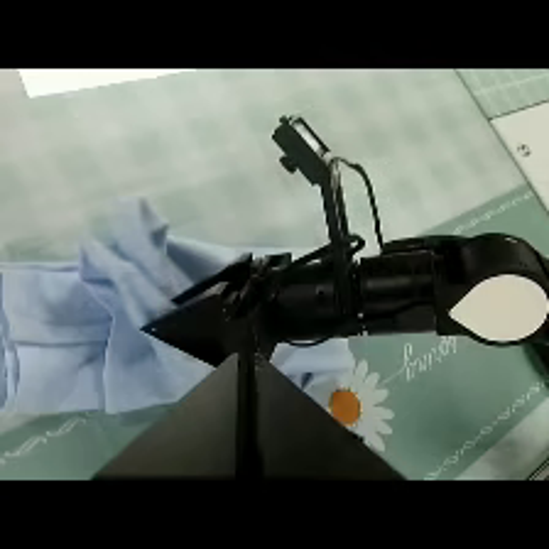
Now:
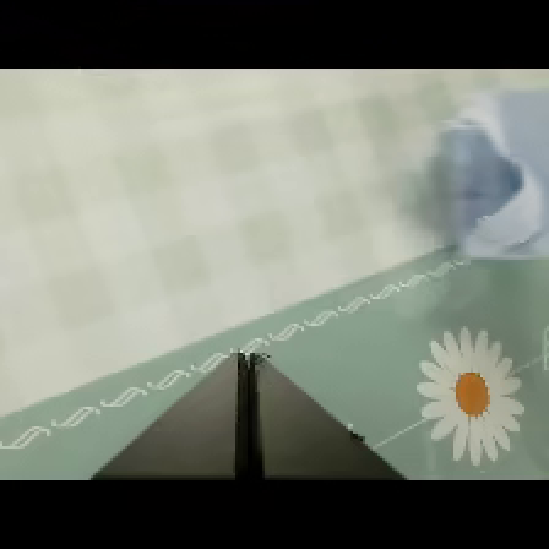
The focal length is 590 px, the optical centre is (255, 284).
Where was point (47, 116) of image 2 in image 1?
out of view
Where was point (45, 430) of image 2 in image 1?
out of view
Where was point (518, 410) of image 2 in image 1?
[388, 415]
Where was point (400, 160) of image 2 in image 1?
[259, 220]
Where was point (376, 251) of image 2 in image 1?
hidden
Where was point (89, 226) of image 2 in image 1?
out of view
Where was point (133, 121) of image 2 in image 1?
[17, 214]
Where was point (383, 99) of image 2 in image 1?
[238, 171]
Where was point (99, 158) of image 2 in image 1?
out of view
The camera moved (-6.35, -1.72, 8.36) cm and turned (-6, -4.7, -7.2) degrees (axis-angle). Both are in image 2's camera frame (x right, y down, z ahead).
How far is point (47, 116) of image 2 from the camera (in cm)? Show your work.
Same point in image 1: out of view, so can't triangulate
Depth by eye ≈ 41.8 cm
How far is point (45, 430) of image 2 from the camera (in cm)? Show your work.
Same point in image 1: out of view, so can't triangulate
Depth by eye ≈ 38.4 cm
